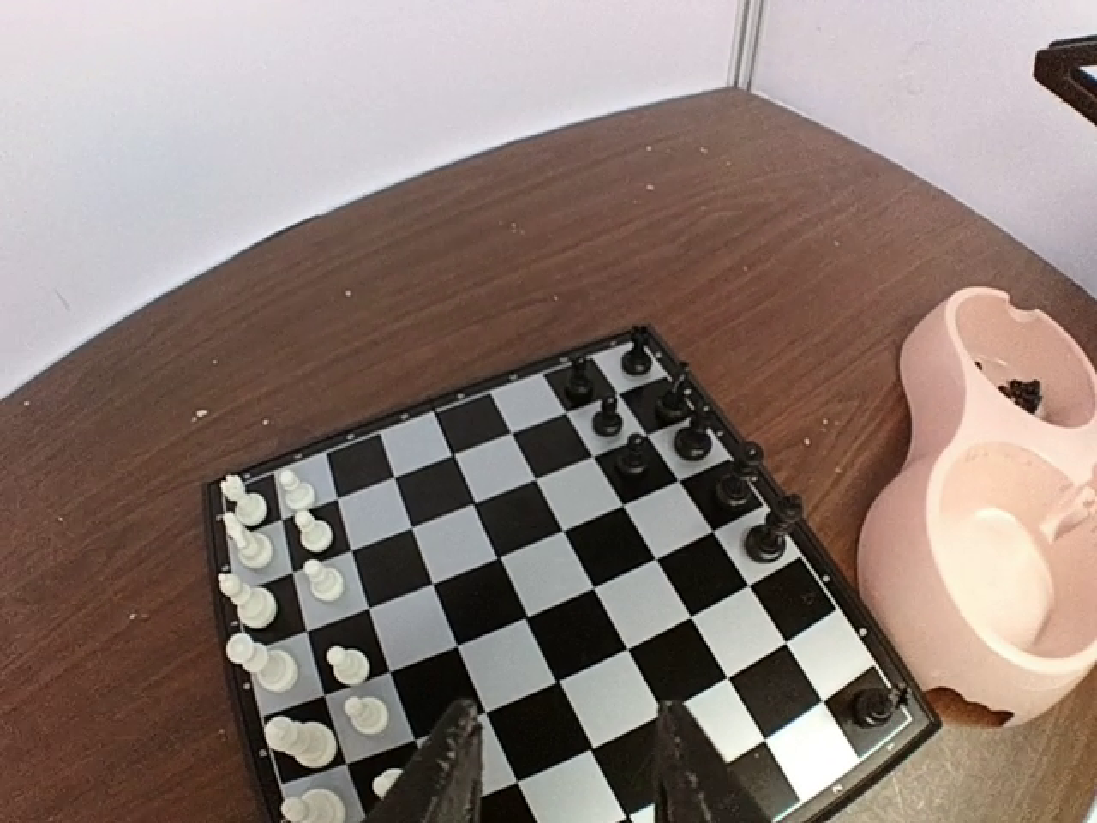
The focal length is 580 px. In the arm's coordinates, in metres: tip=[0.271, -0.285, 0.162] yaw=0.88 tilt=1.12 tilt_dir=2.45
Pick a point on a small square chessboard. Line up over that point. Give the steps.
Small square chessboard: at (551, 587)
Going straight down, the gripper lands at: (572, 784)
Offset right in the image ≈ -0.010 m
Offset up in the image ≈ 0.085 m
Image right, in the arm's axes = (cos(yaw), sin(yaw)) = (cos(0.88), sin(0.88)) = (0.637, 0.771)
Image up, in the arm's axes = (-sin(yaw), cos(yaw)) = (-0.771, 0.637)
Move = offset right × image right + offset up × image up = -0.010 × (0.637, 0.771) + 0.085 × (-0.771, 0.637) = (-0.072, 0.046) m
Goal = tip + move = (0.271, -0.285) + (-0.072, 0.046) = (0.199, -0.239) m
Distance to move = √((-0.072)² + 0.046²) = 0.085 m
Lined up before moving (within 0.02 m)? 0.085 ≥ 0.02, so no
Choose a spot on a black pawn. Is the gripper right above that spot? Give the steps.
Black pawn: at (607, 420)
Going straight down, the gripper lands at: (572, 784)
Offset right in the image ≈ 0.018 m
Offset up in the image ≈ 0.174 m
Image right, in the arm's axes = (cos(yaw), sin(yaw)) = (cos(0.88), sin(0.88)) = (0.637, 0.771)
Image up, in the arm's axes = (-sin(yaw), cos(yaw)) = (-0.771, 0.637)
Move = offset right × image right + offset up × image up = 0.018 × (0.637, 0.771) + 0.174 × (-0.771, 0.637) = (-0.123, 0.125) m
Goal = tip + move = (0.271, -0.285) + (-0.123, 0.125) = (0.148, -0.160) m
Distance to move = √((-0.123)² + 0.125²) = 0.175 m
Lined up (within 0.02 m)? 0.175 ≥ 0.02, so no
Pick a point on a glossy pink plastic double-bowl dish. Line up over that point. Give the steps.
Glossy pink plastic double-bowl dish: at (977, 558)
Going straight down, the gripper lands at: (572, 784)
Offset right in the image ≈ 0.222 m
Offset up in the image ≈ 0.091 m
Image right, in the arm's axes = (cos(yaw), sin(yaw)) = (cos(0.88), sin(0.88)) = (0.637, 0.771)
Image up, in the arm's axes = (-sin(yaw), cos(yaw)) = (-0.771, 0.637)
Move = offset right × image right + offset up × image up = 0.222 × (0.637, 0.771) + 0.091 × (-0.771, 0.637) = (0.071, 0.229) m
Goal = tip + move = (0.271, -0.285) + (0.071, 0.229) = (0.342, -0.056) m
Distance to move = √(0.071² + 0.229²) = 0.240 m
Lined up before moving (within 0.02 m)? 0.240 ≥ 0.02, so no
